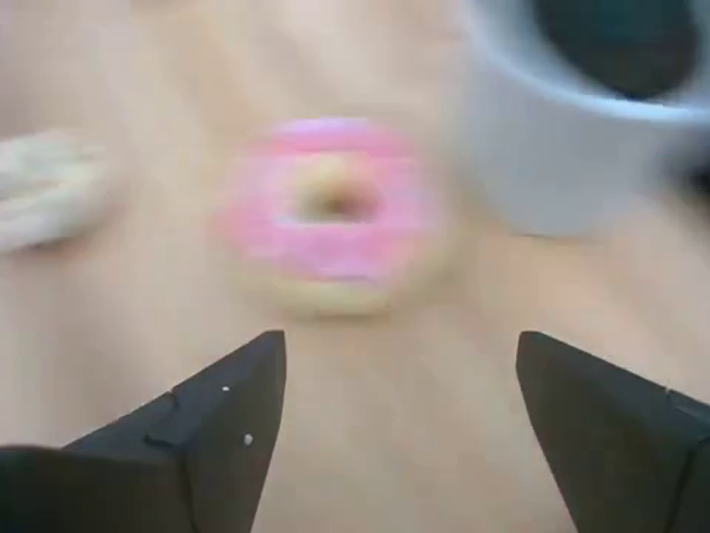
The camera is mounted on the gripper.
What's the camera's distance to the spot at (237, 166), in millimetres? 219
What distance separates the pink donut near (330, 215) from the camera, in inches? 7.1
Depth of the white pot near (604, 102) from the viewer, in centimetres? 15.2
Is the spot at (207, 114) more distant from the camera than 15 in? No.
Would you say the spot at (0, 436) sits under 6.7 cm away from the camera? No.
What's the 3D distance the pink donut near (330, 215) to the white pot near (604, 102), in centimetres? 9.9
